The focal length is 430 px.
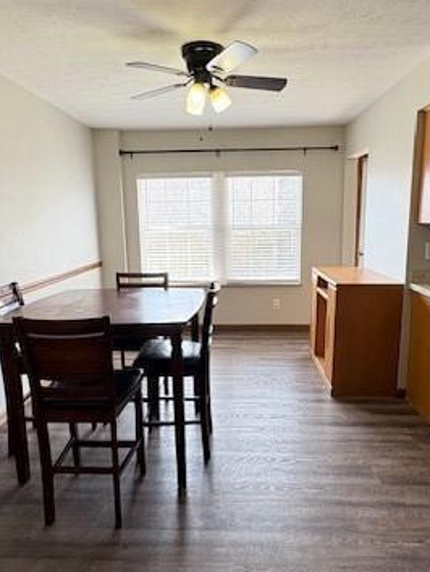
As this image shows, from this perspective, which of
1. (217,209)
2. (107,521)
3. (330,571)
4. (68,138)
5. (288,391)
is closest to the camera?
(330,571)

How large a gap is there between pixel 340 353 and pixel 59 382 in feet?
7.11

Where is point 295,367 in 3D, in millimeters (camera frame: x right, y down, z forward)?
(780, 801, 4183)

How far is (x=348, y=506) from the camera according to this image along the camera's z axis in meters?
2.13

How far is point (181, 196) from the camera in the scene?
5313mm

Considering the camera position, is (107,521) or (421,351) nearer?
(107,521)

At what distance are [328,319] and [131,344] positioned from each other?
180 cm

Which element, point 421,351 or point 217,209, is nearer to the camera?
point 421,351

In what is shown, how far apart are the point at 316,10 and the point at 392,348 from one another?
2367 mm

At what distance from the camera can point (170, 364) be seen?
101 inches

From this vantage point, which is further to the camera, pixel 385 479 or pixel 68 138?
pixel 68 138

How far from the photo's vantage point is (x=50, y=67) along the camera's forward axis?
303 cm

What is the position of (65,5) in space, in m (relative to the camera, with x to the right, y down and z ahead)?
(-0.73, -1.37, 2.16)

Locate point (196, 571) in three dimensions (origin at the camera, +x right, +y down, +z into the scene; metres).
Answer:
(-0.08, 1.17, 1.75)

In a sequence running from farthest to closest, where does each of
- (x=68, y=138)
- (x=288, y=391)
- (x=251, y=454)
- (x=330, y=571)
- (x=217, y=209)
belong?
1. (x=217, y=209)
2. (x=68, y=138)
3. (x=288, y=391)
4. (x=251, y=454)
5. (x=330, y=571)

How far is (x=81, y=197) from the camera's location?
15.6ft

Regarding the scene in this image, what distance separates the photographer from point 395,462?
98.1 inches

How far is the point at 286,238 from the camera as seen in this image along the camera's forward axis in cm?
531

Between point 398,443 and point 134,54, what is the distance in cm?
298

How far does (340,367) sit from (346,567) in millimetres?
1818

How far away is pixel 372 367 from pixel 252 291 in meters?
2.24

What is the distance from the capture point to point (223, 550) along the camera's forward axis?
6.09 ft

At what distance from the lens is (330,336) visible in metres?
3.53
